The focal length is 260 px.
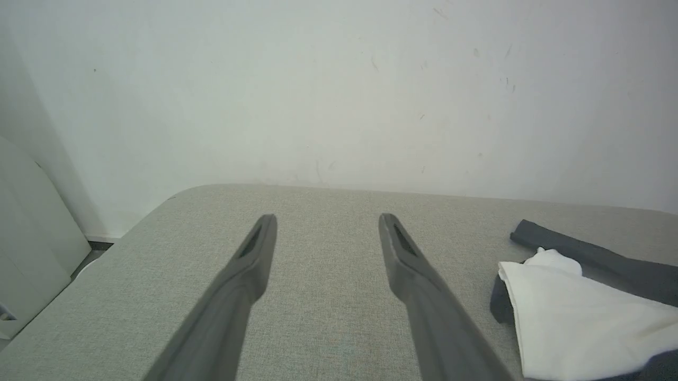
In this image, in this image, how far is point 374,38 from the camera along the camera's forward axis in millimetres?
519

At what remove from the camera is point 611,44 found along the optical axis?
48.1cm

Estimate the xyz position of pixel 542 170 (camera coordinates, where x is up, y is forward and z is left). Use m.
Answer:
(0.037, 0.629, -0.506)

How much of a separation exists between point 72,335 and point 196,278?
0.13 metres

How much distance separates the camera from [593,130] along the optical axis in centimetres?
57.0

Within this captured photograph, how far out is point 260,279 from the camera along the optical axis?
0.08 m

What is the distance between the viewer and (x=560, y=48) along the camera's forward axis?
496mm

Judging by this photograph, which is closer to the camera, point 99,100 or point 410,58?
point 410,58

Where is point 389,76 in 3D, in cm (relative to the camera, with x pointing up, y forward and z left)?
(23.1, 55.2, -11.1)

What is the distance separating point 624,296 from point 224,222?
0.49 m

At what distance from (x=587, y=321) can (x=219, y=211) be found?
48.6 cm

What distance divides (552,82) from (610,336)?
518mm

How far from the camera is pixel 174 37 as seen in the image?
0.54 m

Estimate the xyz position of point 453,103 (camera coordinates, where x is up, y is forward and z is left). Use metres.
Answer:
(0.180, 0.568, -0.256)

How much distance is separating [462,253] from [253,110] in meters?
0.52

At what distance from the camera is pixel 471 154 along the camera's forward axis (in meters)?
0.62

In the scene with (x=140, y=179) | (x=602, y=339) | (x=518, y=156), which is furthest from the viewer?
(x=140, y=179)

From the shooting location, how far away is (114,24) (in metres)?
0.54

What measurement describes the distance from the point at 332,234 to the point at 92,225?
931 millimetres

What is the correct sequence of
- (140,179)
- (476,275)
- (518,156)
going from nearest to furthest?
(476,275) < (518,156) < (140,179)

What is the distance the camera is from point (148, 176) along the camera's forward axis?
28.64 inches

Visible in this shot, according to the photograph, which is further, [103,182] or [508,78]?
[103,182]

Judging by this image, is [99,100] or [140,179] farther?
[140,179]
